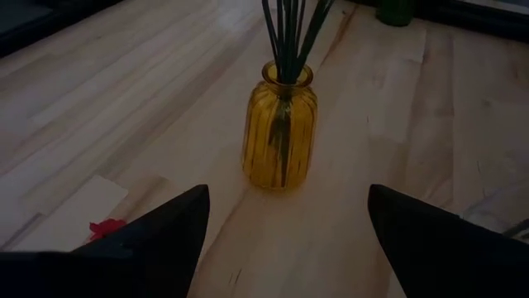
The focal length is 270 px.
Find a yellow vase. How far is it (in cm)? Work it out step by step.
Pixel: (282, 112)
Edge pixels: (246, 121), (314, 131)
Size in pixels = sqrt((314 - 246)^2 + (131 - 121)^2) = 69 px
Real size ≈ 5.7 cm
Depth = focal length * real size / size in pixels = 270 * 5.7 / 69 = 22.3 cm
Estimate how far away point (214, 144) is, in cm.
29.0
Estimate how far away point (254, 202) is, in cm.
24.9
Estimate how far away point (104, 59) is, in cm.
37.6
